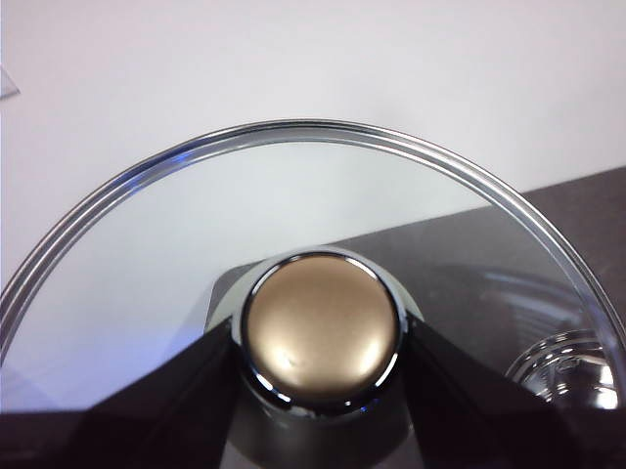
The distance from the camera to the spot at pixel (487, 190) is 192 mm.
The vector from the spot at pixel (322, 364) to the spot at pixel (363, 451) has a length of 31 mm.
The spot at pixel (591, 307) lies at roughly 176 mm from the camera.
